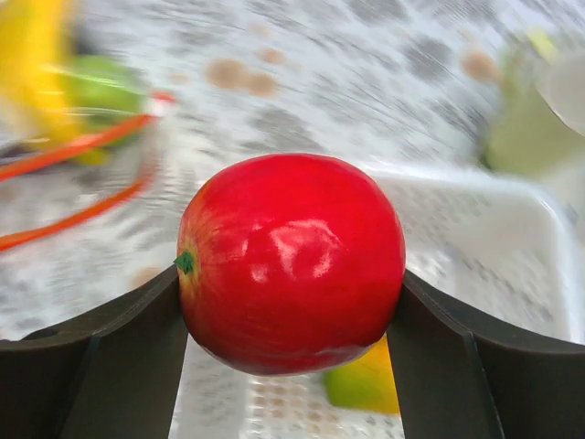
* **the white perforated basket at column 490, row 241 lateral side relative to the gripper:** right
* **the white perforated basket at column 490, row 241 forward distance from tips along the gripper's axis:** 98 millimeters
